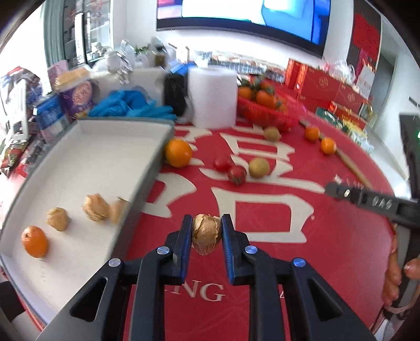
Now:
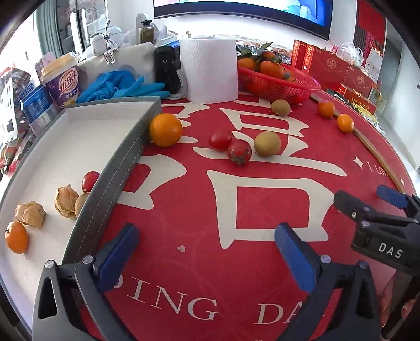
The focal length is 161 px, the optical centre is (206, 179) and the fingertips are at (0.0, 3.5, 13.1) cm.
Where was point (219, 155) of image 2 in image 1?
[221, 176]
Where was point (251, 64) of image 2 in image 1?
[248, 94]
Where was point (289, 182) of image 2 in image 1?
[275, 198]
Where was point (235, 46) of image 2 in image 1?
[236, 80]
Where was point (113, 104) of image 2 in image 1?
[128, 123]
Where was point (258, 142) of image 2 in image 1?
[252, 167]
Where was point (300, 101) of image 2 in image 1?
[289, 126]
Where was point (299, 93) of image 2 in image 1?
[288, 121]
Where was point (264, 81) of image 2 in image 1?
[259, 110]
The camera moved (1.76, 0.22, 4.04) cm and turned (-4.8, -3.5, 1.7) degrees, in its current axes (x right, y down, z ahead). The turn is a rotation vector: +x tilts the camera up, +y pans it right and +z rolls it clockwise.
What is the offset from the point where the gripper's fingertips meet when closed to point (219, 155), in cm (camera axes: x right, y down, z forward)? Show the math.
Same point in image 1: (221, 176)
Lens distortion: small
Without the rotation = (221, 176) rotated by (4.8, 3.5, -1.7) degrees = (231, 162)
Disparity in x = 231 - 219 = 12 px
Pixels from centre = 231 - 206 = 25 px
Depth = (focal length * move right - pixels from centre * move ahead) / disparity = (161 * 1.76 - 25 * 4.04) / 12 = (283.36 - 101) / 12 = 182.36 / 12 = 15.2 cm
Right of the camera = (x - centre x) * depth / focal length = (219 - 206) * 15.2 / 161 = 1.2 cm
Down from the camera = (y - centre y) * depth / focal length = (155 - 179) * 15.2 / 161 = -2.3 cm
From the fingertips = (right, down, depth) - fingertips = (1.2, -2.3, 15.2) - (0.0, 3.5, 13.1) = (1.2, -5.8, 2.1) cm
Between the fingers? no
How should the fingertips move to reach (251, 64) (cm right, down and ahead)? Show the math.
Same point in image 1: (248, 94)
Lens distortion: too large to triangulate
Estimated depth ~ 21.1 cm
Right of the camera ~ 7.5 cm
Down from the camera ~ -18.9 cm
From the fingertips = (right, down, depth) - fingertips = (7.5, -18.9, 21.1) - (0.0, 3.5, 13.1) = (7.5, -22.4, 8.0) cm
Between the fingers? no
